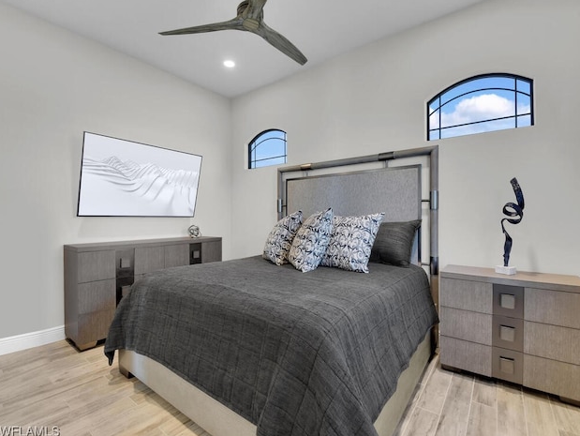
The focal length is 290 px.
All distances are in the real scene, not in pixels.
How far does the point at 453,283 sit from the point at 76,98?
378cm

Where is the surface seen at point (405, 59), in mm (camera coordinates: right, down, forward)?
(1125, -1547, 2828)

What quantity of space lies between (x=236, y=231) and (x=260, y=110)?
5.84ft

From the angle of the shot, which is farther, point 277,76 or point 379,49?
point 277,76

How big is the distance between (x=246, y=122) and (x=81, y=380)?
3.46 metres

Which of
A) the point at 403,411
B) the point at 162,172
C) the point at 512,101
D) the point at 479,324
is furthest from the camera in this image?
the point at 162,172

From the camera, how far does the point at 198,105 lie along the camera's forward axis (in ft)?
13.0

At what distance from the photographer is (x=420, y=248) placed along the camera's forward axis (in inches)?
106

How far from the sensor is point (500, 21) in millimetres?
2363

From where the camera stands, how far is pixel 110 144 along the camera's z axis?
9.83ft

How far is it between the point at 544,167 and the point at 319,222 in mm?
1730

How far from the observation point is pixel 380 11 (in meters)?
2.55

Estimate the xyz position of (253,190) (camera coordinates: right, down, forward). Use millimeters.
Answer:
(-526, -389, 4127)

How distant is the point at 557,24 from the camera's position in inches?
84.8

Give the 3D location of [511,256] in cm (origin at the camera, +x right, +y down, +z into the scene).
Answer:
(174, 30, 228)

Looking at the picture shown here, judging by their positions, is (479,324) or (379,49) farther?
(379,49)

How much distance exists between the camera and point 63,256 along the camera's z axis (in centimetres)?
274

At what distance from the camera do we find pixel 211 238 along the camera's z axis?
141 inches

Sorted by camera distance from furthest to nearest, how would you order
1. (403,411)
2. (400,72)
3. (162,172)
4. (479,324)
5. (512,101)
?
(162,172) → (400,72) → (512,101) → (479,324) → (403,411)

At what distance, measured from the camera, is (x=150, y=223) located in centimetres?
349

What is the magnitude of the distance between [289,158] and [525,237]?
2539mm

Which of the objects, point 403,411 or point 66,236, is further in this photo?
point 66,236

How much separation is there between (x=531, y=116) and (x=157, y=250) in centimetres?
356
